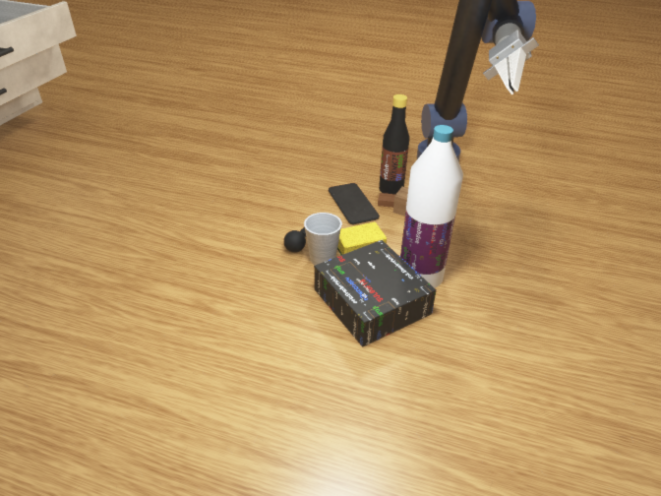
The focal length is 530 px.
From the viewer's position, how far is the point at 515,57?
39.32 inches

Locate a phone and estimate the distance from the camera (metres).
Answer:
(353, 204), 1.215 metres

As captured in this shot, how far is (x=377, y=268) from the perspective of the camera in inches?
37.87

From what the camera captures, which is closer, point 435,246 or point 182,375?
point 182,375

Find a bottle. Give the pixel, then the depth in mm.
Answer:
[394,149], 1182 mm

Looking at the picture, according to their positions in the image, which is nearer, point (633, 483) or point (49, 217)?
point (633, 483)

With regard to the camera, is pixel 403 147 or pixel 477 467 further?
pixel 403 147

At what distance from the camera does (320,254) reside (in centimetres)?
102.9

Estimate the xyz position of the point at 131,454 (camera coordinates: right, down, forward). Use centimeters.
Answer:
(-27.5, 28.5, 74.6)

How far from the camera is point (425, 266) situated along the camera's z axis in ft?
3.182

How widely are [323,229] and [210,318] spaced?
10.99 inches

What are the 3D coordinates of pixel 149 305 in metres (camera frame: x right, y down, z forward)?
(-0.326, 0.104, 0.969)

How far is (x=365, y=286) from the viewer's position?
0.923 metres

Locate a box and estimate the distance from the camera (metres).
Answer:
(373,291), 0.914 metres

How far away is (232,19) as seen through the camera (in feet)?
7.603

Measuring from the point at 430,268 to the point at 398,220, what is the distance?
0.759ft

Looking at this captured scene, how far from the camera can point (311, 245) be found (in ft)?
3.359

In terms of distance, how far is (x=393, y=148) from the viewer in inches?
46.49

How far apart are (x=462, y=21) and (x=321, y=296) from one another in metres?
0.639

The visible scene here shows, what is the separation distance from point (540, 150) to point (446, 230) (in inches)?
26.83
